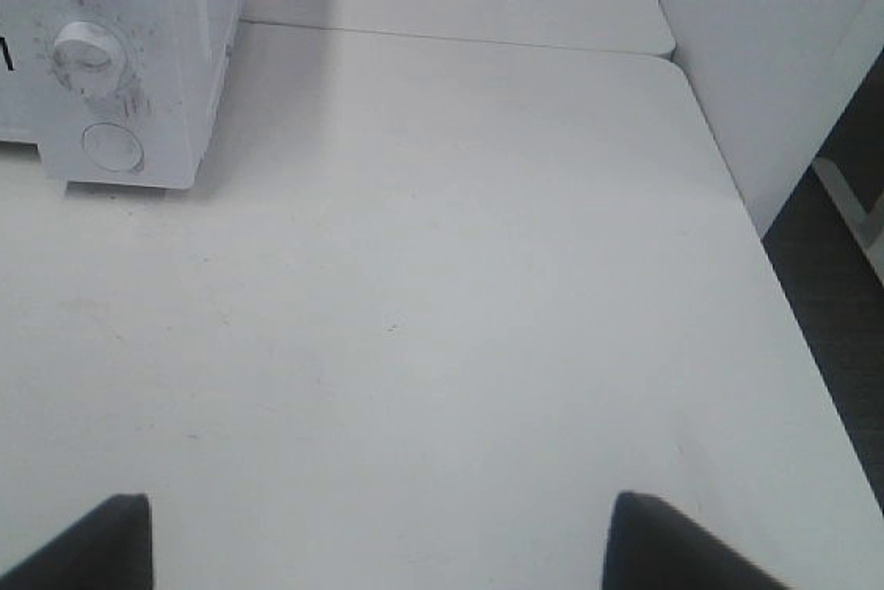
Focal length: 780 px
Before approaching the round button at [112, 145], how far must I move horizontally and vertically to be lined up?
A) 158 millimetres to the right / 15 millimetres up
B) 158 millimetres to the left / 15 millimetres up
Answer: B)
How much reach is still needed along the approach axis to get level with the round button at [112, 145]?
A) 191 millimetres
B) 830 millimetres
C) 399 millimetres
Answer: C)
